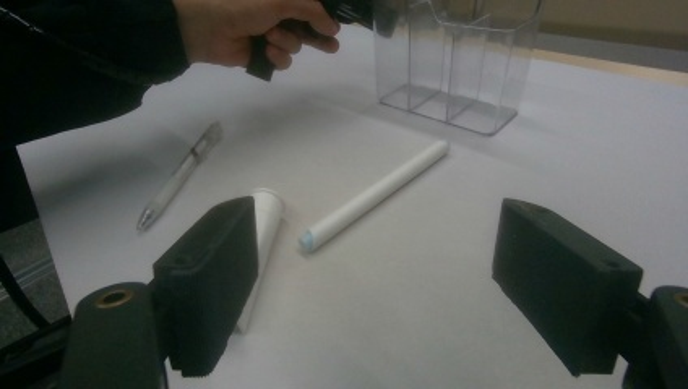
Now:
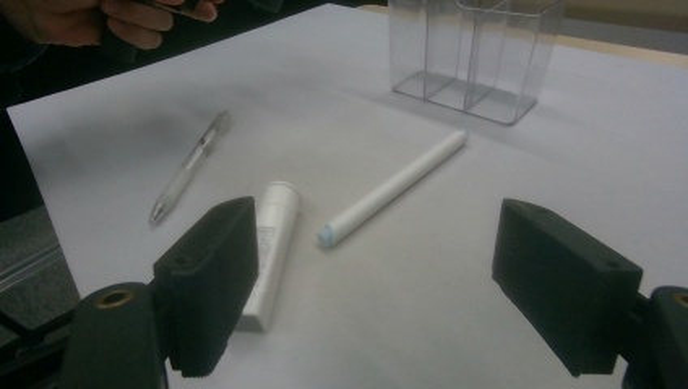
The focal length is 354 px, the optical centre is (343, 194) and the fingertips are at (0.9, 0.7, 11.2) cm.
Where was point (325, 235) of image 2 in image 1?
[306, 240]
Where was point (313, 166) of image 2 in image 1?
[299, 174]
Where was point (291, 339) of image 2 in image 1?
[271, 340]
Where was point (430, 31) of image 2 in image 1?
[413, 46]
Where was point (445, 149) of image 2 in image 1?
[427, 159]
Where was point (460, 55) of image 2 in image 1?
[443, 69]
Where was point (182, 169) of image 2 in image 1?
[171, 177]
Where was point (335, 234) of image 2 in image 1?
[315, 239]
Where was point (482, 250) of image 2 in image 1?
[472, 253]
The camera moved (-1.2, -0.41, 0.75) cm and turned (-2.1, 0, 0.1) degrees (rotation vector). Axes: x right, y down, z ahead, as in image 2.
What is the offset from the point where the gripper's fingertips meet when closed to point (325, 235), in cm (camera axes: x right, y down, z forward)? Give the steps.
Same point in image 1: (306, 240)
Lens distortion: small
Corrected for the turn = (306, 240) rotated by (2.1, 0, -0.1) degrees = (306, 227)
Parallax in x = 306 - 325 = -19 px
Pixels from centre = 306 - 343 = -37 px
Depth = (focal length * move right - pixels from centre * move ahead) / parallax = (354 * (-1.2) - (-37) * 0.75) / (-19) = (-424.8 - (-27.75)) / (-19) = -397.05 / (-19) = 20.9 cm
Right of the camera = (x - centre x) * depth / focal length = (325 - 343) * 20.9 / 354 = -1.1 cm
Down from the camera = (y - centre y) * depth / focal length = (235 - 194) * 20.9 / 354 = 2.4 cm
Offset = (right, down, depth) - fingertips = (-1.1, 2.4, 20.9) - (0.9, 0.7, 11.2) = (-2.0, 1.7, 9.7) cm
Between the fingers? no
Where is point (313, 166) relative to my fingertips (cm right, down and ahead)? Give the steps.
Same point in image 1: (299, 174)
Lens distortion: small
Corrected for the turn = (299, 174) rotated by (2.1, 0, -0.1) degrees = (299, 161)
Parallax in x = 299 - 313 = -14 px
Pixels from centre = 299 - 343 = -44 px
Depth = (focal length * move right - pixels from centre * move ahead) / parallax = (354 * (-1.2) - (-44) * 0.75) / (-14) = (-424.8 - (-33)) / (-14) = -391.8 / (-14) = 28.0 cm
Right of the camera = (x - centre x) * depth / focal length = (313 - 343) * 28.0 / 354 = -2.4 cm
Down from the camera = (y - centre y) * depth / focal length = (166 - 194) * 28.0 / 354 = -2.2 cm
Offset = (right, down, depth) - fingertips = (-2.4, -2.2, 28.0) - (0.9, 0.7, 11.2) = (-3.3, -2.9, 16.8) cm
Between the fingers? no
